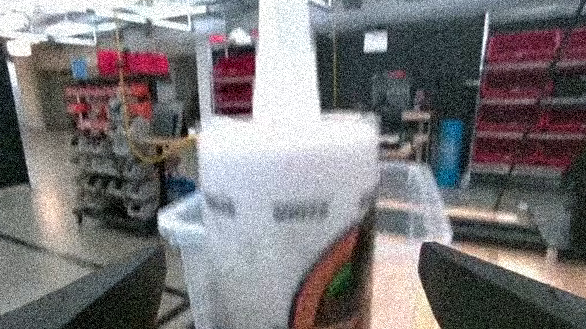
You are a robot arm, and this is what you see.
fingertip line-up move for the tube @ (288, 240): 4 millimetres left, 17 millimetres up
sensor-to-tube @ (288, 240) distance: 85 millimetres
